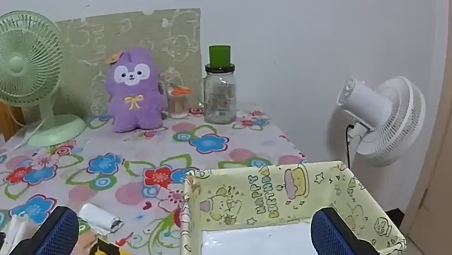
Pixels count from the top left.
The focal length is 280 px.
Q1. What's the actual width across the purple plush at <131, 83>? No need to be exact.
A1. roughly 126 mm

Q2. What depth does the camera see the white fan at <387, 114> at? No need to be exact.
A2. roughly 673 mm

Q3. Estimate, in the real 3D scene, the distance from the white fan at <387, 114> to the box at <283, 194>. No need to be exact.
A3. roughly 586 mm

Q4. Estimate the distance between the camera and the box at <283, 194>. No need to be exact.
A4. roughly 320 mm

